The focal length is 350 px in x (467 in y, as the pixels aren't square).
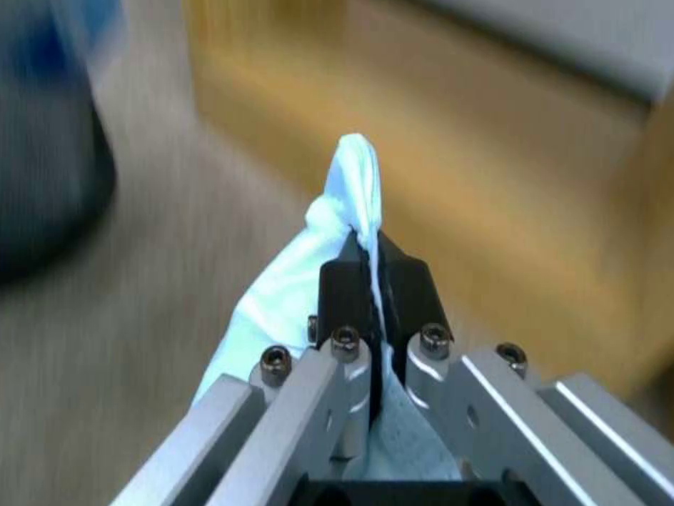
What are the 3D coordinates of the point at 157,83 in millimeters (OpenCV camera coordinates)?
(-339, -239, 649)

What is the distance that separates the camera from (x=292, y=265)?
6.16 inches

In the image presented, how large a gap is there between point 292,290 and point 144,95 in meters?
0.619

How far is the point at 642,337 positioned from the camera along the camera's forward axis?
0.299 m

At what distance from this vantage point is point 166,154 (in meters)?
0.545

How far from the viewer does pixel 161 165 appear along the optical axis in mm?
530

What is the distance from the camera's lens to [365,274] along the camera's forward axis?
0.120m

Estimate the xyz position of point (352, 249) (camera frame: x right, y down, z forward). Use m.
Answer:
(0.006, -0.001, 0.131)

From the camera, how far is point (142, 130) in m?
0.568

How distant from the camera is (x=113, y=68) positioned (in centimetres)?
65.7

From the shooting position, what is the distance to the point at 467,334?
1.281ft

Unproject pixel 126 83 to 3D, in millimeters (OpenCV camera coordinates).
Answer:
(-391, -235, 636)

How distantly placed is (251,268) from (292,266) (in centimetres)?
30.0

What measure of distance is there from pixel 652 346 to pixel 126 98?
76.3cm

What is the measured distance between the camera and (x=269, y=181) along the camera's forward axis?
518 millimetres
